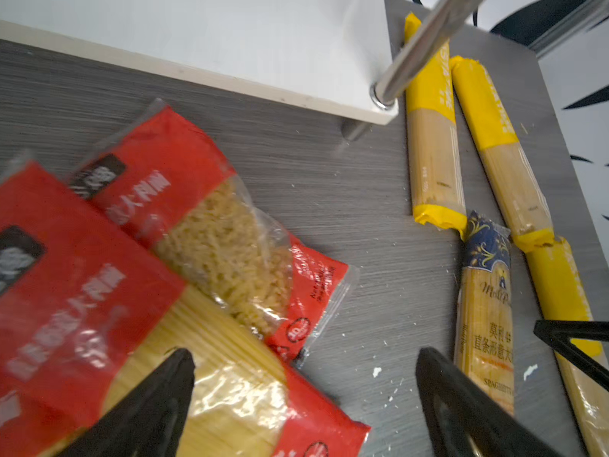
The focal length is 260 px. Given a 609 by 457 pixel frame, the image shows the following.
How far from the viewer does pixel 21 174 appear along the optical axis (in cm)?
13.4

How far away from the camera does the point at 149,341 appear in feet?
0.50

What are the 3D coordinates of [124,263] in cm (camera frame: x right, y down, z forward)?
(-10.7, 1.9, 15.2)

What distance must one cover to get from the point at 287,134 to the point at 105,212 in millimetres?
187

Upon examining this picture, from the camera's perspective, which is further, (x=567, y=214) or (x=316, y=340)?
(x=567, y=214)

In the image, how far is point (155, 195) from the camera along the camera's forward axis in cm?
17.8

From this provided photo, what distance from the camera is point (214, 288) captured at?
189 millimetres

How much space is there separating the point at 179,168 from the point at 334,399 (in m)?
0.23

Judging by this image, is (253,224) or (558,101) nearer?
(253,224)

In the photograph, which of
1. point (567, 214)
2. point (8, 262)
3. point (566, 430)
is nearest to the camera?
point (8, 262)

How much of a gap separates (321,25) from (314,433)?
33.5 cm

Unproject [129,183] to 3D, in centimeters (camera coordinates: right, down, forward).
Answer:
(-12.1, -2.9, 17.4)

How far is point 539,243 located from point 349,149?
313 millimetres

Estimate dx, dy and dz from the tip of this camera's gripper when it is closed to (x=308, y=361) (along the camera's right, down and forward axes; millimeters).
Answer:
(5, 68, 147)

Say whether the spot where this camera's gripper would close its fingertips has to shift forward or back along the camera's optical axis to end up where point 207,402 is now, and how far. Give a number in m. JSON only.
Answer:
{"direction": "forward", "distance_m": 0.069}

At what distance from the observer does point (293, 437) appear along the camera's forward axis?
0.607 ft

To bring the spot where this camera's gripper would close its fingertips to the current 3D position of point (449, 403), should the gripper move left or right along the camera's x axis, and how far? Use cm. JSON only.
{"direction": "right", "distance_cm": 4.4}

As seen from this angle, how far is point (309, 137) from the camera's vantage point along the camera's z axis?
0.970ft

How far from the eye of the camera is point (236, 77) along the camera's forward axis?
204 millimetres

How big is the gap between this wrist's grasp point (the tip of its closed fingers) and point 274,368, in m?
0.10

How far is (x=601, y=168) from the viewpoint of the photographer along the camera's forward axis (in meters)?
0.51

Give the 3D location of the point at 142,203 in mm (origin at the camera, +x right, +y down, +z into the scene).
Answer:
(-111, -16, 174)

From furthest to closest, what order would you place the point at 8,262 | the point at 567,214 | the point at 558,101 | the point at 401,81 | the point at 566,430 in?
the point at 558,101, the point at 567,214, the point at 566,430, the point at 401,81, the point at 8,262

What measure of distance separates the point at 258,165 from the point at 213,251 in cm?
11.0

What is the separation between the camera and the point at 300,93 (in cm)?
22.4

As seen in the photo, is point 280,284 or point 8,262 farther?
point 280,284

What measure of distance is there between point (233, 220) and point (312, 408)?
0.473ft
